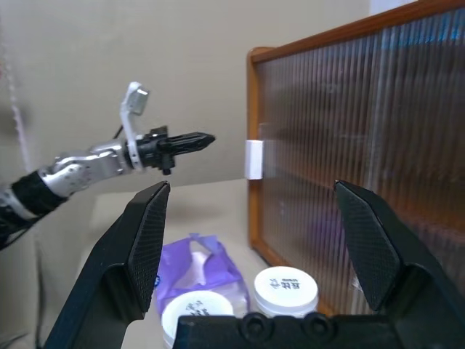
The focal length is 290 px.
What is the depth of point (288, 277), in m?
0.23
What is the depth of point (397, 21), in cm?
19.2
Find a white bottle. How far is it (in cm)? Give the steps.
Pixel: (286, 291)
Edges: (254, 290), (317, 292)
Size in pixels = √((317 − 254)² + (292 − 290)²) = 63 px
Real size ≈ 4.8 cm
Distance from the camera = focal length × real size / size in pixels = 290 × 4.8 / 63 = 22.1 cm
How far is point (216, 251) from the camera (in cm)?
32.1
